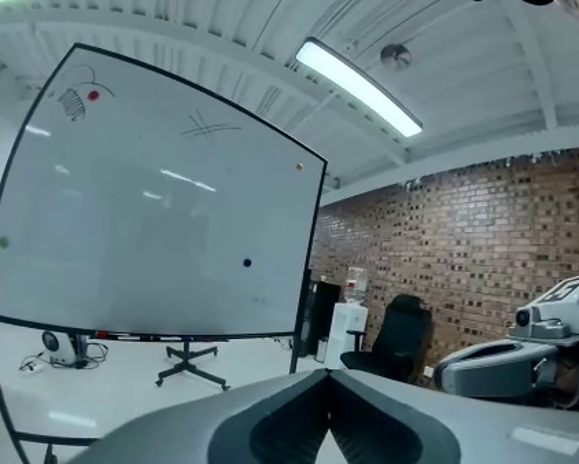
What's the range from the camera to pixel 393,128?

219cm

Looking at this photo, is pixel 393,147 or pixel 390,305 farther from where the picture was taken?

pixel 393,147

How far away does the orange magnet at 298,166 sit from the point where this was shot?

97cm

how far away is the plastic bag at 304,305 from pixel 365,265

not in this picture

